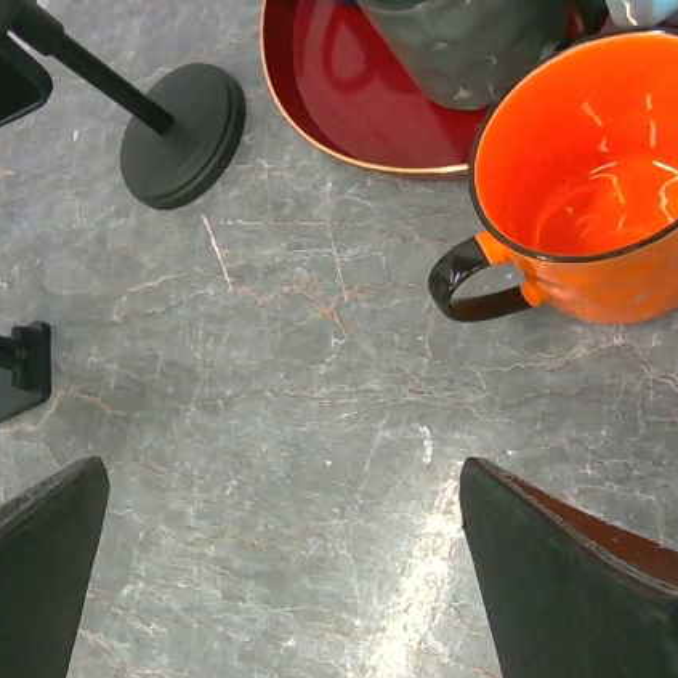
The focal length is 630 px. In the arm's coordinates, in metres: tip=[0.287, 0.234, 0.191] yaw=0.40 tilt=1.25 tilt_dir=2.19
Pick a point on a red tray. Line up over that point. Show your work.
Red tray: pixel (342, 87)
Spot straight below the gripper: (490, 529)
Offset right in the picture ≈ -0.058 m
Offset up in the picture ≈ 0.272 m
Picture right, in the arm's axes = (cos(yaw), sin(yaw)) = (cos(0.40), sin(0.40)) = (0.921, 0.389)
Picture up, in the arm's axes = (-sin(yaw), cos(yaw)) = (-0.389, 0.921)
Move = offset right × picture right + offset up × picture up = -0.058 × (0.921, 0.389) + 0.272 × (-0.389, 0.921) = (-0.159, 0.228) m
Target = tip + move = (0.287, 0.234) + (-0.159, 0.228) = (0.128, 0.462) m
Distance to move = √((-0.159)² + 0.228²) = 0.278 m
Lined up before the move (within 0.02 m)? 0.278 ≥ 0.02, so no
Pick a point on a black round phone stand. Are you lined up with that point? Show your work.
Black round phone stand: pixel (173, 167)
Spot straight below the gripper: (490, 529)
Offset right in the picture ≈ -0.187 m
Offset up in the picture ≈ 0.259 m
Picture right, in the arm's axes = (cos(yaw), sin(yaw)) = (cos(0.40), sin(0.40)) = (0.921, 0.389)
Picture up, in the arm's axes = (-sin(yaw), cos(yaw)) = (-0.389, 0.921)
Move = offset right × picture right + offset up × picture up = -0.187 × (0.921, 0.389) + 0.259 × (-0.389, 0.921) = (-0.273, 0.166) m
Target = tip + move = (0.287, 0.234) + (-0.273, 0.166) = (0.014, 0.400) m
Distance to move = √((-0.273)² + 0.166²) = 0.320 m
Lined up (within 0.02 m)? 0.320 ≥ 0.02, so no
